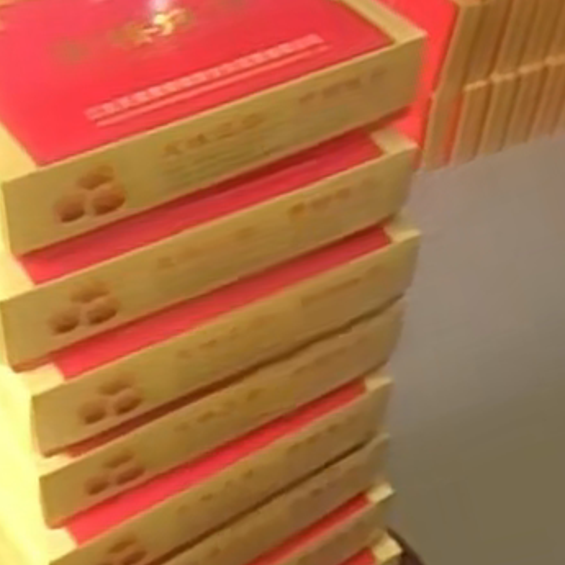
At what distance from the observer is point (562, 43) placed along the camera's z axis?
2.271 m

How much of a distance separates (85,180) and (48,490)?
229 millimetres

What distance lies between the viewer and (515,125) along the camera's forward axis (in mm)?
2465

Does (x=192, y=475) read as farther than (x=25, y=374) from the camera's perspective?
Yes

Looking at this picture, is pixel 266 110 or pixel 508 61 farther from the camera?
pixel 508 61

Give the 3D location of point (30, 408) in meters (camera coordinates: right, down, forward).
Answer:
(-0.160, 0.080, 0.744)

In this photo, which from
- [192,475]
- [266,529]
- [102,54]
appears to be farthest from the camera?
[266,529]

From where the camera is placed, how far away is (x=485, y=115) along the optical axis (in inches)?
92.50

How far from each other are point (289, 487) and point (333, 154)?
0.294 metres

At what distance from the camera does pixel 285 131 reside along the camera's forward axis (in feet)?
2.461

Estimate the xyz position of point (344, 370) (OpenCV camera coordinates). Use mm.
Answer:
(48, 68, 912)

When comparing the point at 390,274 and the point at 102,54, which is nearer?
the point at 102,54

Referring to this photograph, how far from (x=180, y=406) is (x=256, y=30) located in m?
0.264

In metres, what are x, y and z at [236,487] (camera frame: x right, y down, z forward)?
(-0.035, 0.154, 0.895)

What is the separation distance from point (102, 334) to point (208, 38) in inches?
8.34

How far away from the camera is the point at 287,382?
0.864 metres

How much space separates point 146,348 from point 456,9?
4.990 feet

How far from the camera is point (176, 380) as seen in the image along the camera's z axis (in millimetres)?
796

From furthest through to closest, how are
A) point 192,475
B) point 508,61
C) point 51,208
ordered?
point 508,61, point 192,475, point 51,208

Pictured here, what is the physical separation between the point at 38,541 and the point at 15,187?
0.917 ft

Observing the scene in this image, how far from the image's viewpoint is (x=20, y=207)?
66.3cm

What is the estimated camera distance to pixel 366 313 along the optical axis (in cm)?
88.7

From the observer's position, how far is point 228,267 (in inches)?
30.58
